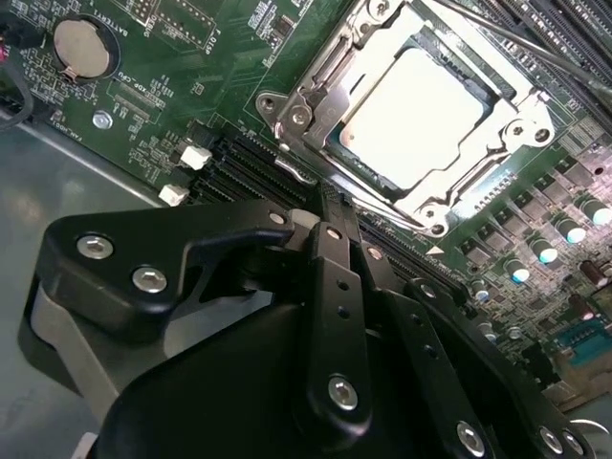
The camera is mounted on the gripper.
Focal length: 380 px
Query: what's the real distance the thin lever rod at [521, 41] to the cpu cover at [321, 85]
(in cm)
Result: 7.1 cm
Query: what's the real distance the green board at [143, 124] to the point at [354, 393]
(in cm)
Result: 13.9 cm
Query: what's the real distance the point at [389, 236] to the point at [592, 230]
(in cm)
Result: 9.2 cm
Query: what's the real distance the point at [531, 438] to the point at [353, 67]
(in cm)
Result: 11.9 cm
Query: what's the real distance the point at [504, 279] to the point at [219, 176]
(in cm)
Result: 14.7 cm
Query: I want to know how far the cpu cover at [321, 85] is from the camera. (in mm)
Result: 139 mm
